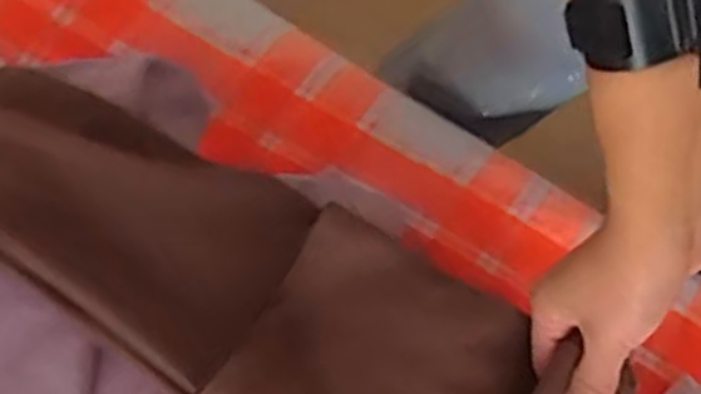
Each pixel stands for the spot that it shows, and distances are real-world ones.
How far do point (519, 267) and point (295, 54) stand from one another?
0.805ft

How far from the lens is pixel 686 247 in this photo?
1.303ft

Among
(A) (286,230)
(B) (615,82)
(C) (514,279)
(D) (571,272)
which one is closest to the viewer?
(B) (615,82)

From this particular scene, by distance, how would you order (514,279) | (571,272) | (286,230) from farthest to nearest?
(514,279) > (286,230) > (571,272)

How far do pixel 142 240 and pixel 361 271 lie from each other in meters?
0.116

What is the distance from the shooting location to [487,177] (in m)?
0.725

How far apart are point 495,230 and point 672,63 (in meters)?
0.346

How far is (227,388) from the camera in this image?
40.8 centimetres

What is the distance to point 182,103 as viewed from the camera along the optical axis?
0.571m

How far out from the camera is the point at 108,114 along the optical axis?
1.703 ft

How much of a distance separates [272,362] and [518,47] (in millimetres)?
356

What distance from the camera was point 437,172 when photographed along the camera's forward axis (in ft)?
2.378

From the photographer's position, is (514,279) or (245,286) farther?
(514,279)

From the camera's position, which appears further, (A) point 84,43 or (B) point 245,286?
(A) point 84,43

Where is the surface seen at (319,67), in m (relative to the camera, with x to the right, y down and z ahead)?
(-0.026, -0.104, 0.737)

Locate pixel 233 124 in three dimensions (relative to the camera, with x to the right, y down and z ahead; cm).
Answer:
(-9.2, -5.7, 71.2)

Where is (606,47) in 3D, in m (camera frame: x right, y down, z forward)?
(0.103, -0.060, 0.380)

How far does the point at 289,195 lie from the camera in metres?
0.497

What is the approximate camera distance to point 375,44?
1.286 metres

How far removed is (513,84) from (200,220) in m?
0.349

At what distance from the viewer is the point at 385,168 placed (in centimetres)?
72.5

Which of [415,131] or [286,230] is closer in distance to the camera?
[286,230]

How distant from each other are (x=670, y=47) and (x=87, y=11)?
490mm
